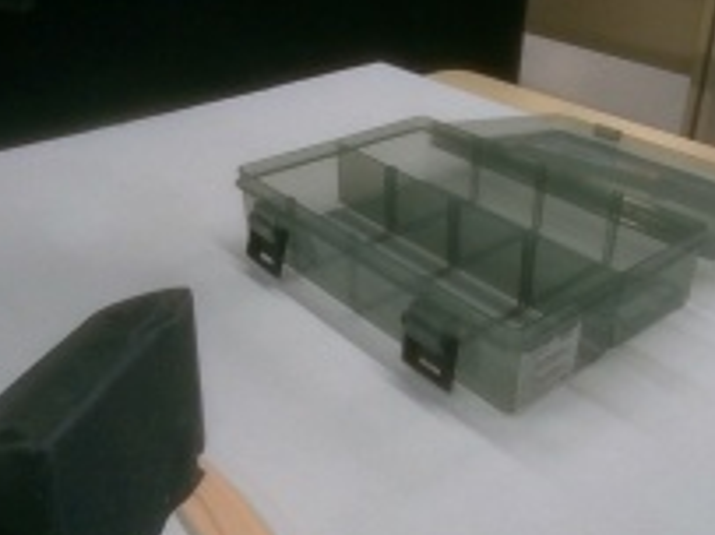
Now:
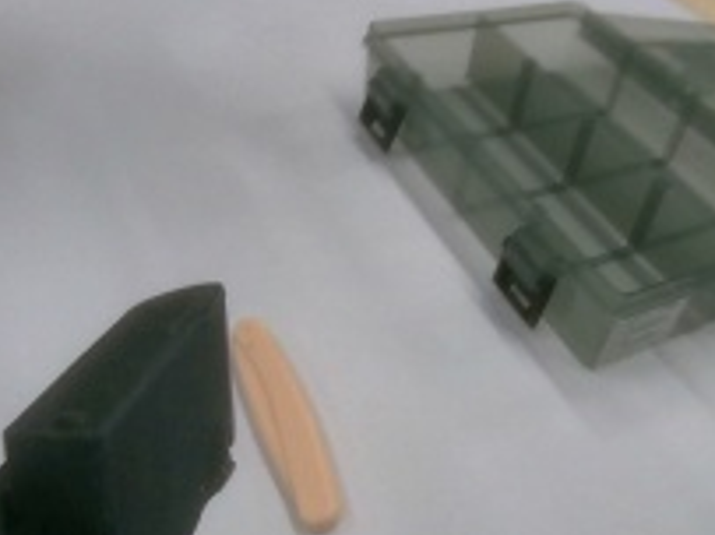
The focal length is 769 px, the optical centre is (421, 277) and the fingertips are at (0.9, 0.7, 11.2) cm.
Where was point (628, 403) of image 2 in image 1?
[555, 436]
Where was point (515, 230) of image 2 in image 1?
[409, 304]
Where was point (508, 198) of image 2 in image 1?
[401, 285]
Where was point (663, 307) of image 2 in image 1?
[560, 338]
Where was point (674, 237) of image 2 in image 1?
[559, 288]
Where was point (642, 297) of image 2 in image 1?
[536, 329]
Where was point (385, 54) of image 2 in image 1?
[258, 190]
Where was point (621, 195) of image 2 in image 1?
[502, 263]
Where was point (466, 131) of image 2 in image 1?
[348, 236]
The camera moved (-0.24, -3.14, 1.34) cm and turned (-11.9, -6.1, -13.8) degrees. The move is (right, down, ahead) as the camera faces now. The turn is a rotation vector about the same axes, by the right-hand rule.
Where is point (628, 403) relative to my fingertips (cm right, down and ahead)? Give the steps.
Same point in image 1: (555, 436)
Lens distortion: small
With the camera's turn undone = (555, 436) rotated by (11.9, 6.1, 13.8) degrees = (613, 314)
Shift in y = 314 - 403 = -89 px
Pixels from centre = 314 - 277 = 37 px
Depth = (focal length × move down - pixels from centre × move ahead) / shift = (769 × (-3.14) - 37 × 1.34) / (-89) = (-2414.66 - 49.58) / (-89) = -2464.24 / (-89) = 27.7 cm
Right of the camera = (x - centre x) × depth / focal length = (628 - 421) × 27.7 / 769 = 7.5 cm
Down from the camera = (y - centre y) × depth / focal length = (403 - 277) × 27.7 / 769 = 4.5 cm
From the fingertips = (right, down, depth) - fingertips = (7.5, 4.5, 27.7) - (0.9, 0.7, 11.2) = (6.6, 3.8, 16.5) cm
Is that point where the fingertips would close? no
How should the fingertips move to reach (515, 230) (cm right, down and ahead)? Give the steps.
Same point in image 1: (409, 304)
Lens distortion: small
With the camera's turn undone = (409, 304) rotated by (11.9, 6.1, 13.8) degrees = (504, 150)
Shift in y = 150 - 230 = -80 px
Pixels from centre = 150 - 277 = -127 px
Depth = (focal length × move down - pixels from centre × move ahead) / shift = (769 × (-3.14) - (-127) × 1.34) / (-80) = (-2414.66 - (-170.18)) / (-80) = -2244.48 / (-80) = 28.1 cm
Right of the camera = (x - centre x) × depth / focal length = (515 - 421) × 28.1 / 769 = 3.4 cm
Down from the camera = (y - centre y) × depth / focal length = (230 - 277) × 28.1 / 769 = -1.7 cm
From the fingertips = (right, down, depth) - fingertips = (3.4, -1.7, 28.1) - (0.9, 0.7, 11.2) = (2.5, -2.4, 16.9) cm
Is that point where the fingertips would close? no
